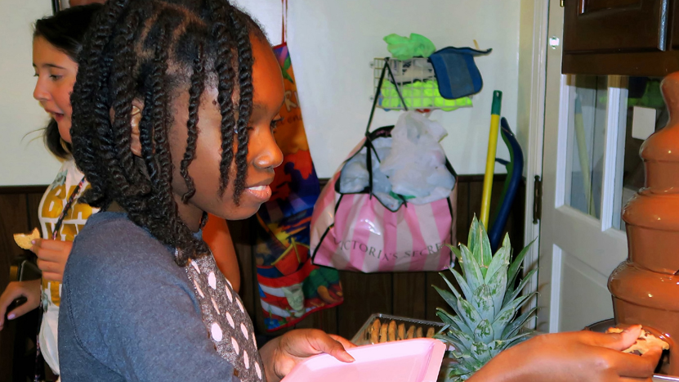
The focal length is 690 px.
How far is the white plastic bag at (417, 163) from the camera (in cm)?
227.5
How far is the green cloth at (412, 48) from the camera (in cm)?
232.6
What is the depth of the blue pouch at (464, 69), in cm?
237.9
